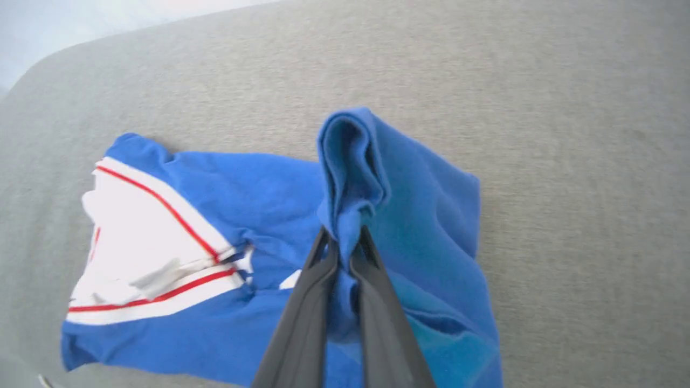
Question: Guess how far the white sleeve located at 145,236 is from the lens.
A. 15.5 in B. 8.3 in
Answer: B.

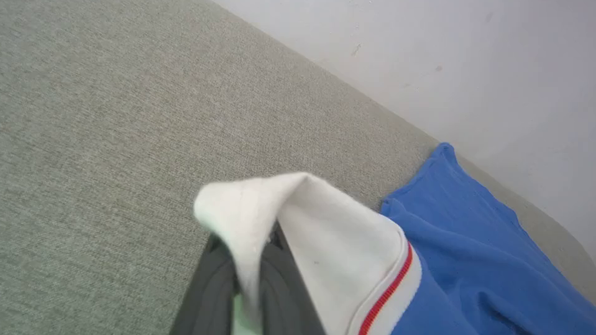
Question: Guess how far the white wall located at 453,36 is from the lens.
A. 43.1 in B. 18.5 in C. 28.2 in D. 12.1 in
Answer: B.

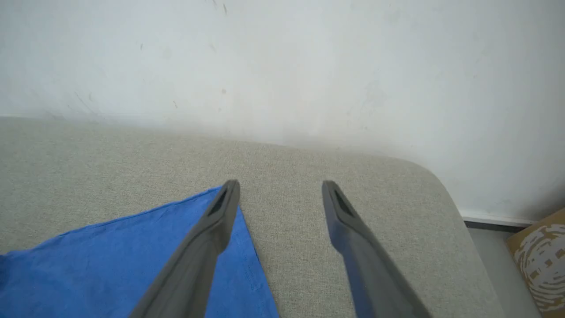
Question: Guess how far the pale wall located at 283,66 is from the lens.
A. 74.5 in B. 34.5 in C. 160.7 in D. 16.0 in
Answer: D.

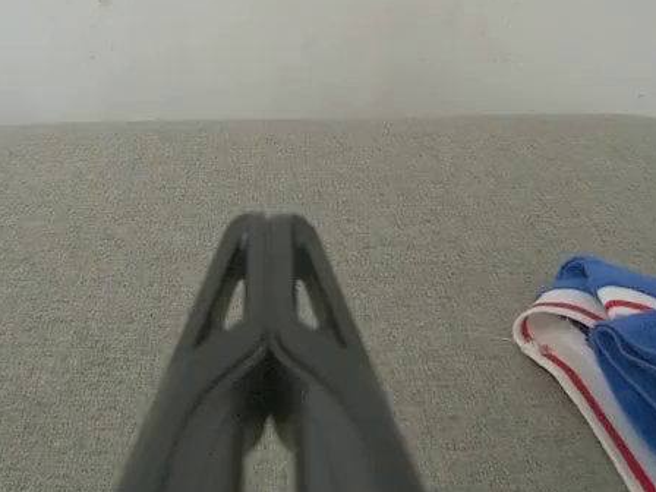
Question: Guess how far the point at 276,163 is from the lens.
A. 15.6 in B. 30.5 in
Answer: A.

